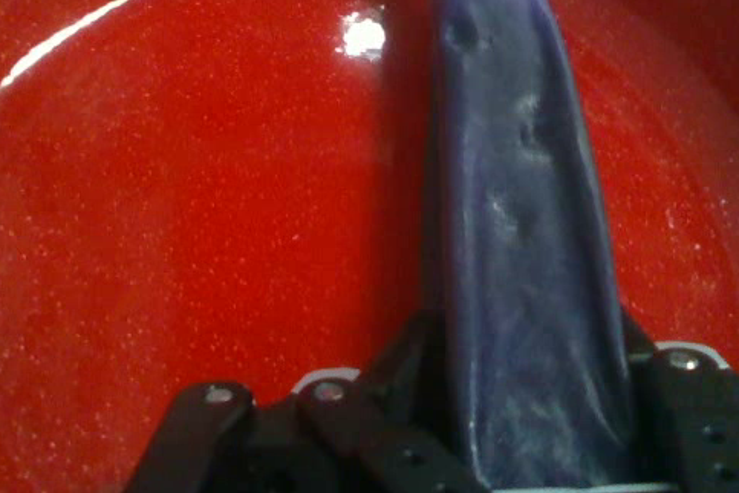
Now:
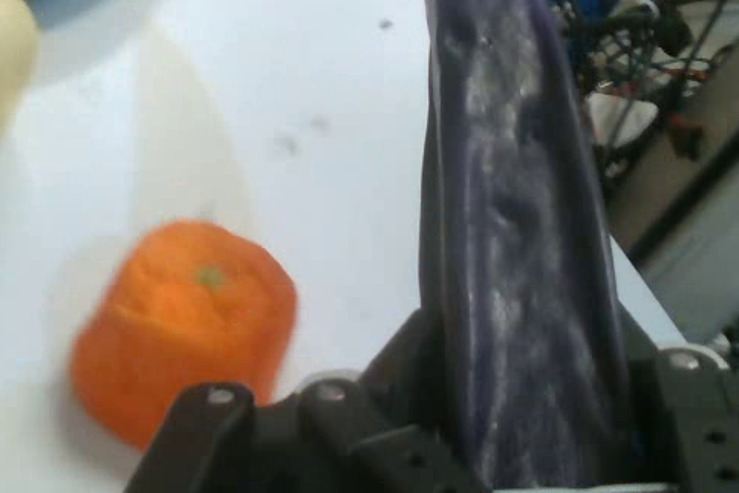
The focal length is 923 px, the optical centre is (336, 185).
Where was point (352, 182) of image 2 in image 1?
out of view
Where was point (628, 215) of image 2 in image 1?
out of view
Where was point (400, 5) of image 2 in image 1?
out of view
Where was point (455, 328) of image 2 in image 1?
moved
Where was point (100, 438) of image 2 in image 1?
out of view
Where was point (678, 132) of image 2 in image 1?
out of view
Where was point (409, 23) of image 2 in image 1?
out of view
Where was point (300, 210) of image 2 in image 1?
out of view
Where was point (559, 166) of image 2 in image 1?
moved
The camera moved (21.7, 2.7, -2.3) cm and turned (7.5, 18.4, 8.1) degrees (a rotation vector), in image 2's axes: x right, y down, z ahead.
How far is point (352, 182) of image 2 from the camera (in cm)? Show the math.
In image 1: out of view, so can't triangulate
Depth by eye ≈ 37.5 cm
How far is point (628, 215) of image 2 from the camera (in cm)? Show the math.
In image 1: out of view, so can't triangulate
Depth by eye ≈ 67.1 cm
